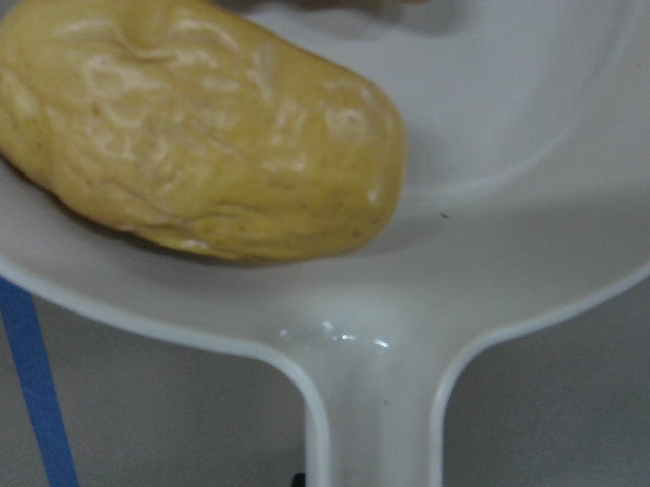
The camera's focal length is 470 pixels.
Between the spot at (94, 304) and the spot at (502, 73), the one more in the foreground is the spot at (94, 304).
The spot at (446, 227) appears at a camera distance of 150 mm.
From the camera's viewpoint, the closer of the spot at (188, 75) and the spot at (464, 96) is the spot at (188, 75).
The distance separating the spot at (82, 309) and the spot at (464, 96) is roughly 135 mm.
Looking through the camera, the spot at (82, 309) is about 86 mm away.
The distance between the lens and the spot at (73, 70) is 96 mm.
